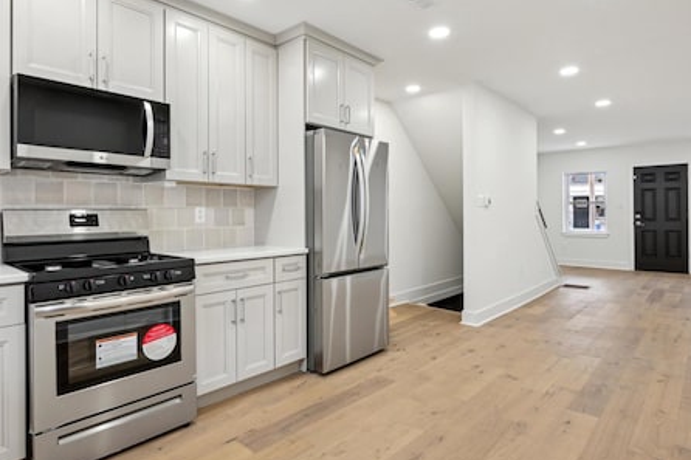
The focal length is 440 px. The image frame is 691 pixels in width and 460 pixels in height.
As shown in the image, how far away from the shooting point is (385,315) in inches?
152

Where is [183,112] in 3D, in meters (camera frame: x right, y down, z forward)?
(-1.07, -0.78, 2.81)

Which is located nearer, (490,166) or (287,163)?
(287,163)

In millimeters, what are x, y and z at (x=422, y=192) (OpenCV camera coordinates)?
(1052, -529, 6184)

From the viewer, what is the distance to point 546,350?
13.0ft

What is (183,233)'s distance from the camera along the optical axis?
312cm

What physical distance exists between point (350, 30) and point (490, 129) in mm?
2483

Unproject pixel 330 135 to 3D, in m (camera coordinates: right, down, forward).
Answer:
(-0.12, -0.71, 3.25)

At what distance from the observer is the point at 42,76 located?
7.13ft

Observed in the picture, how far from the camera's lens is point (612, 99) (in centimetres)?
559

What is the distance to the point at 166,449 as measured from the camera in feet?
7.39

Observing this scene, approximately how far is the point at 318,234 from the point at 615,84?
3.92m

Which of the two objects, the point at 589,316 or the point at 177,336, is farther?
the point at 589,316

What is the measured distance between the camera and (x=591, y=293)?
6.66m

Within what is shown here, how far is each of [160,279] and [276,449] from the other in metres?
1.08

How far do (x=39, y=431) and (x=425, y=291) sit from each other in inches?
193

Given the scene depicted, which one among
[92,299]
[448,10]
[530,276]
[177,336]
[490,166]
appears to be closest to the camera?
[92,299]

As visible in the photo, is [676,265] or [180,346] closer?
[180,346]

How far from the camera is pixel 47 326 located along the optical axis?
1926 mm

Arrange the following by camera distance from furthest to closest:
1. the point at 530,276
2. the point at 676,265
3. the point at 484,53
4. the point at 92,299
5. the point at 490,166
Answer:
the point at 676,265 → the point at 530,276 → the point at 490,166 → the point at 484,53 → the point at 92,299

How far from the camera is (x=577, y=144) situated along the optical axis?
29.7 feet

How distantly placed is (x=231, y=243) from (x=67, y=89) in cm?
159

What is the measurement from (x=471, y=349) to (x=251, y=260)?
221cm
